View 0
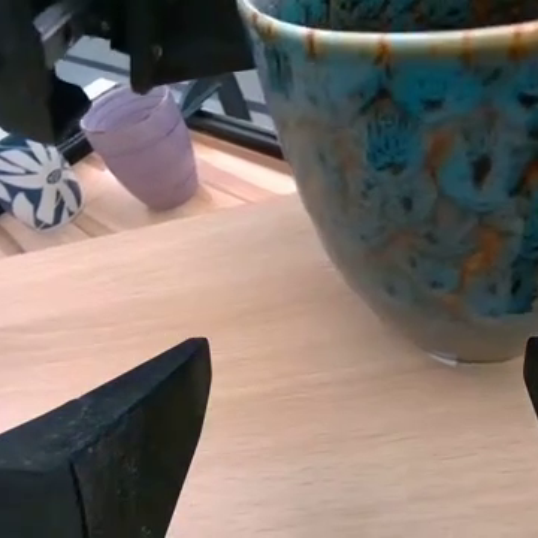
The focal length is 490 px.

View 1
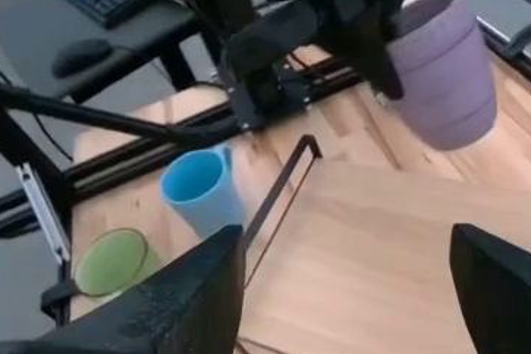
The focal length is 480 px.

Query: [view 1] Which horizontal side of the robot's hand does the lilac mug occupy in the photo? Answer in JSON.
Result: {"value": "right"}
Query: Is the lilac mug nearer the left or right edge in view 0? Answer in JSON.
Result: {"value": "left"}
